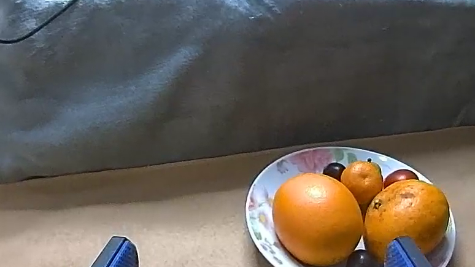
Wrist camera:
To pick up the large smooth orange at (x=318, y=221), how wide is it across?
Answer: 7.2 centimetres
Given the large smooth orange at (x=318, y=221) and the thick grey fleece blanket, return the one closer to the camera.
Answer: the large smooth orange
